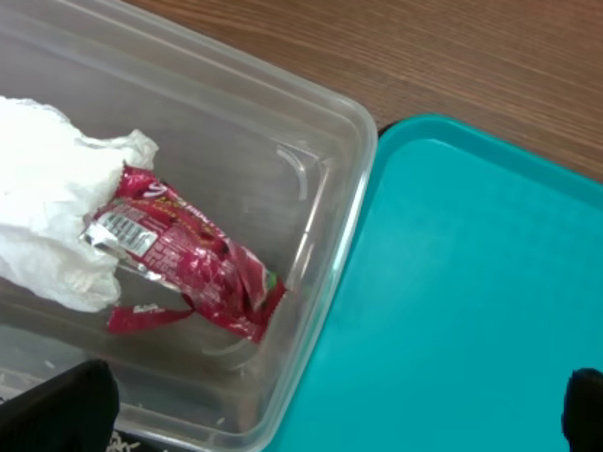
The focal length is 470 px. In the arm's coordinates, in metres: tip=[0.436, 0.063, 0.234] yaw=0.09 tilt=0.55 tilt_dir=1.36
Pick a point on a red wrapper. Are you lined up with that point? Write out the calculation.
Red wrapper: pixel (148, 226)
Spot straight below the gripper: (281, 291)
Gap right in the image ≈ -0.074 m
Gap up in the image ≈ 0.040 m
Image right, in the arm's axes = (cos(yaw), sin(yaw)) = (cos(0.09), sin(0.09)) = (0.996, 0.090)
Image up, in the arm's axes = (-sin(yaw), cos(yaw)) = (-0.090, 0.996)
Move = gap right * image right + gap up * image up = -0.074 * (0.996, 0.090) + 0.040 * (-0.090, 0.996) = (-0.077, 0.033) m
Target = tip + move = (0.436, 0.063) + (-0.077, 0.033) = (0.359, 0.096) m
Distance to move = sqrt((-0.077)^2 + 0.033^2) = 0.084 m
Lined up (within 0.02 m)? 0.084 >= 0.02, so no
